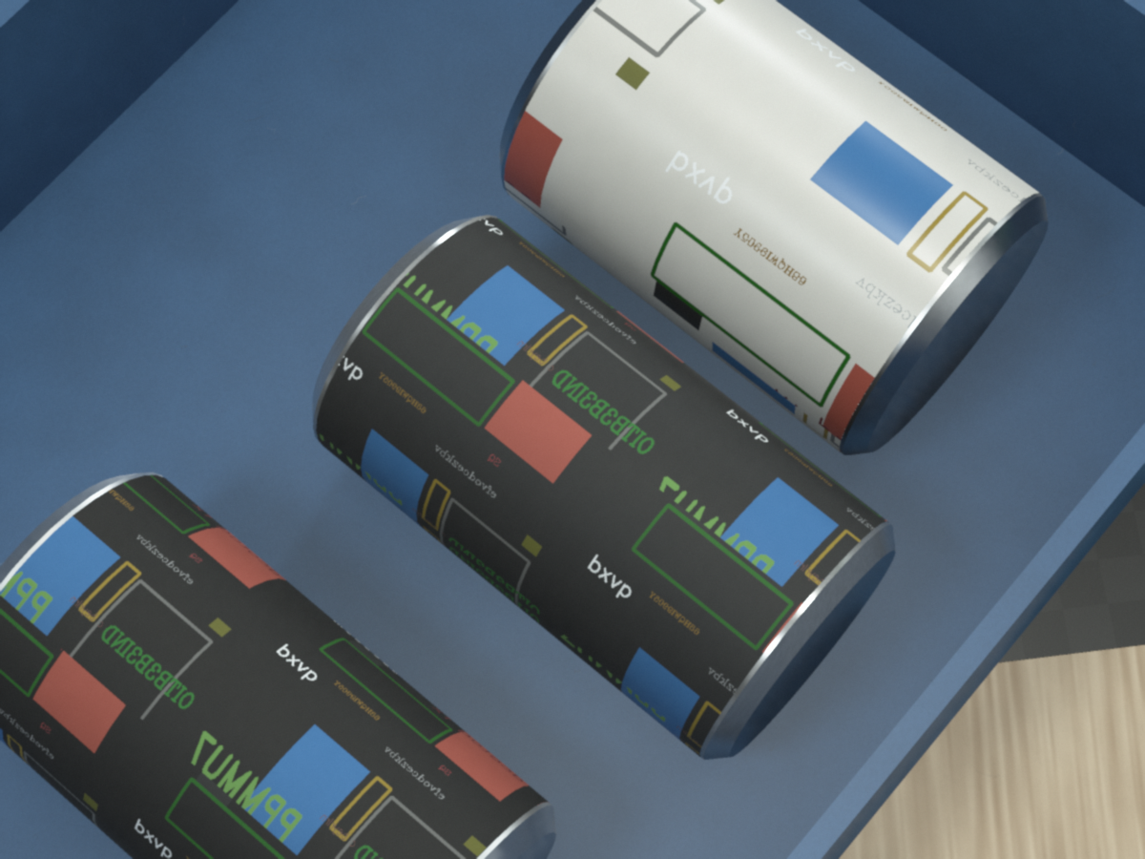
Comparing the point at x=268, y=768 and the point at x=811, y=449, the more distant object is the point at x=811, y=449.
From the point at x=625, y=414 to the can @ x=772, y=202 it is 5.8 cm.
A straight line from the point at x=126, y=198 to the point at x=811, y=449 would be 18.1 cm long.
The distance from the camera to the can @ x=772, y=202 is 53.5 cm.
